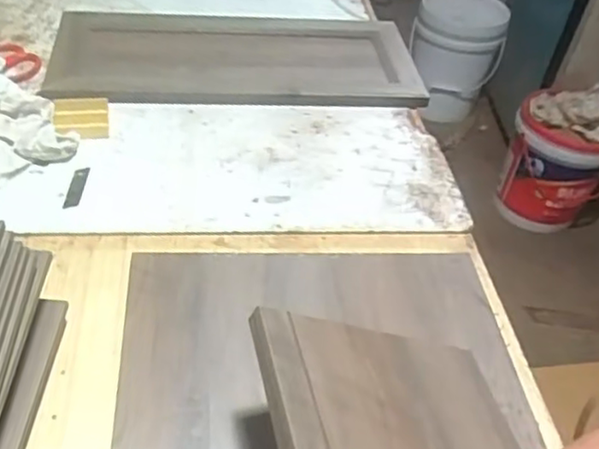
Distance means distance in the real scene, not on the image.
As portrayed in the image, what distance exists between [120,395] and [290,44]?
0.69m

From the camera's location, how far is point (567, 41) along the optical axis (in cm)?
223.3

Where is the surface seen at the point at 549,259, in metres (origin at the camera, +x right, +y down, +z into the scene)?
(0.770, 0.108, 2.061)

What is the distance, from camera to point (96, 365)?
0.59 m

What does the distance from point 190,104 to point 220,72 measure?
82 mm

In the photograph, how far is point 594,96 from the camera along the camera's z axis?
200.6cm

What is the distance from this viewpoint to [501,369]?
0.63 meters

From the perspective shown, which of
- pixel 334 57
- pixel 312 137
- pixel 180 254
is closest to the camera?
pixel 180 254

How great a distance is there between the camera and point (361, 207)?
785mm

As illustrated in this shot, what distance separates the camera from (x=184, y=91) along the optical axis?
93.7 centimetres

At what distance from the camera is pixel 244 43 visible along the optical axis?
106.1 centimetres

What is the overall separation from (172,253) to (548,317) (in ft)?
4.72

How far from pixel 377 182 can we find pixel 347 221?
0.328ft

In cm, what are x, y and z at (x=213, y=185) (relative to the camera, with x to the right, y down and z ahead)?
(-10.5, -4.7, 79.2)

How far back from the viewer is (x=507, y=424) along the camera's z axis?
57.6 centimetres

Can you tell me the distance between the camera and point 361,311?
664 mm

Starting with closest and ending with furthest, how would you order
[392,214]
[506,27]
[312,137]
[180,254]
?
[180,254]
[392,214]
[312,137]
[506,27]

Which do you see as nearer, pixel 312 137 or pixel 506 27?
pixel 312 137

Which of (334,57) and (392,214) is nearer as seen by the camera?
(392,214)

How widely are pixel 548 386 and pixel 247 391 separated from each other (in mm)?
1303

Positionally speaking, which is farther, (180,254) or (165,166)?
(165,166)

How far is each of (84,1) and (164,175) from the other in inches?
20.31

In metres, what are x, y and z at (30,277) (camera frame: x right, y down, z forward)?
(-0.234, 0.046, 0.558)
